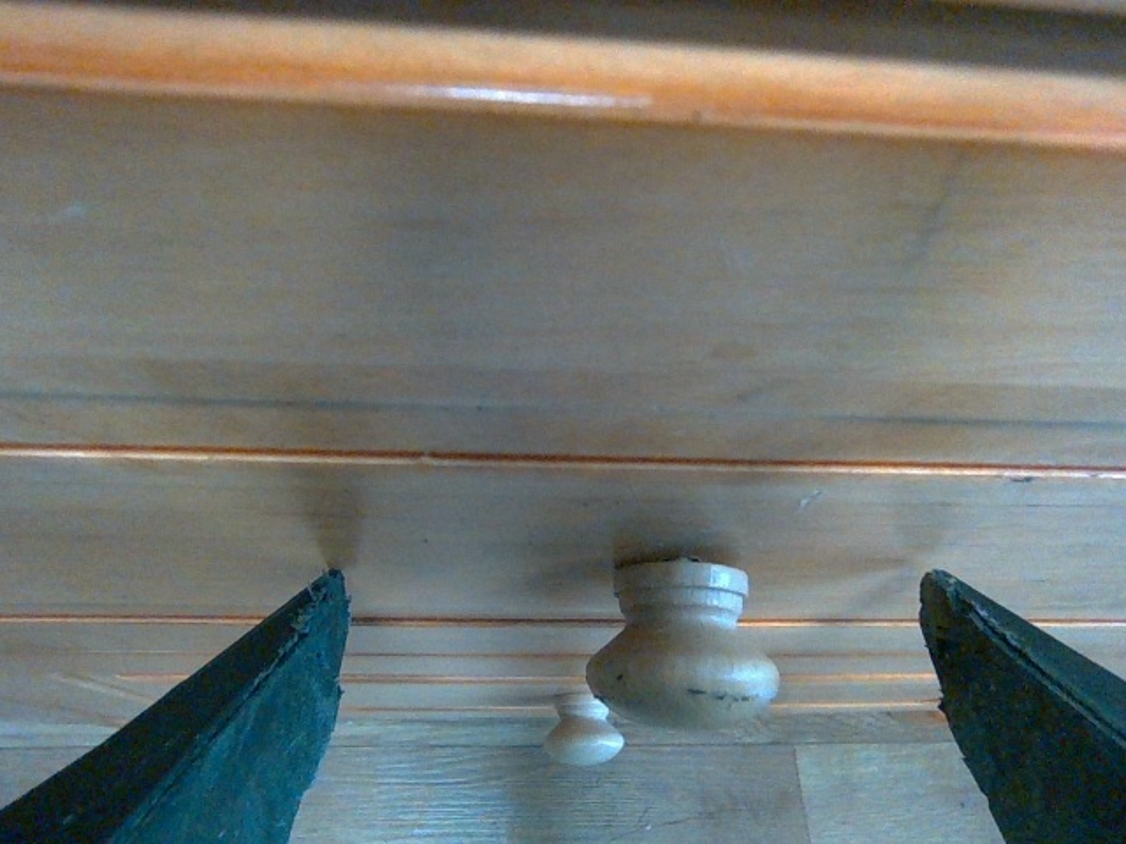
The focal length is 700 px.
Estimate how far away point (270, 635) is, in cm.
8.0
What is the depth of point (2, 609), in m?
0.115
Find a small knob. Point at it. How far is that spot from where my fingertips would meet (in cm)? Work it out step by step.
Where the fingertips would meet: at (619, 587), depth ≈ 10.0 cm
Small knob: at (584, 739), depth ≈ 21.5 cm
Ahead = object depth − fingertip depth = 21.5 − 10.0 = 11.5 cm
Right of the fingertips ≈ -0.2 cm
Down from the fingertips ≈ 7.3 cm
Straight-line distance = √(ahead² + right² + down²) = √(11.5² + (-0.2)² + 7.3²) = 13.6 cm
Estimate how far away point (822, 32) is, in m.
0.039
